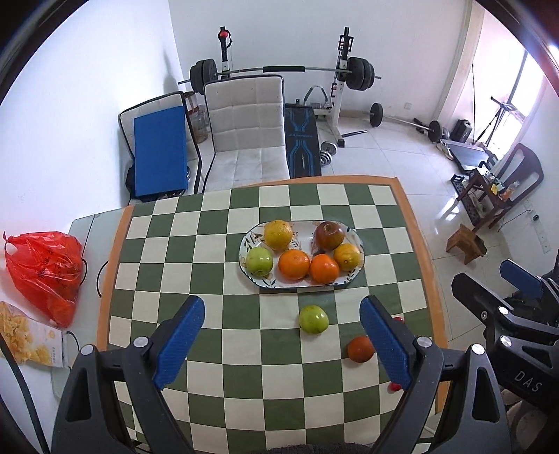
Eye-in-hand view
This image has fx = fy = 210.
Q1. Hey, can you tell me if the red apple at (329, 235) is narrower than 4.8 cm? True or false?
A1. false

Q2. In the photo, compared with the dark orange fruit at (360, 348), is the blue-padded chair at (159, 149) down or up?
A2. up

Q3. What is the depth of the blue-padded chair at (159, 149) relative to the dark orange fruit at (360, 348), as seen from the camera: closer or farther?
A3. farther

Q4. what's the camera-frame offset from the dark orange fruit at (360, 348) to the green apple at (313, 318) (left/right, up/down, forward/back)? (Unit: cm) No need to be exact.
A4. 9 cm to the left, 6 cm up, 3 cm forward

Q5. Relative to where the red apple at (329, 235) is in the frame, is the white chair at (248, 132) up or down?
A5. up

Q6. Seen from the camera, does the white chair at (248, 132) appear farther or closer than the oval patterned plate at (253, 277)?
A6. farther

